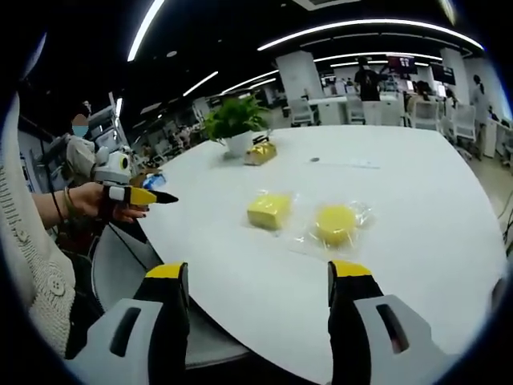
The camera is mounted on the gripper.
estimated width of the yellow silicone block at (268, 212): 3.8 inches
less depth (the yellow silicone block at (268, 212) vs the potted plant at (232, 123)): the yellow silicone block
